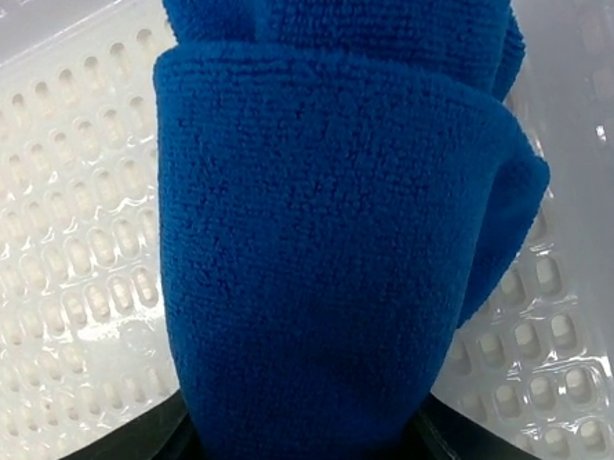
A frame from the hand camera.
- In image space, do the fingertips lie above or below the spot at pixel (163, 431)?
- The fingertips appear above the spot at pixel (163, 431) in the picture.
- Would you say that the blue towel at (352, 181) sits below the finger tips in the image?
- No.
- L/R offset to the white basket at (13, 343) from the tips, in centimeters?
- 10.5 cm to the left to line up with the white basket at (13, 343).
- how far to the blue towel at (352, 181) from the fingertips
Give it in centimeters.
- The blue towel at (352, 181) is 8.4 cm away.
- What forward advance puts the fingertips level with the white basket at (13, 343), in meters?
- That'd be 0.031 m.
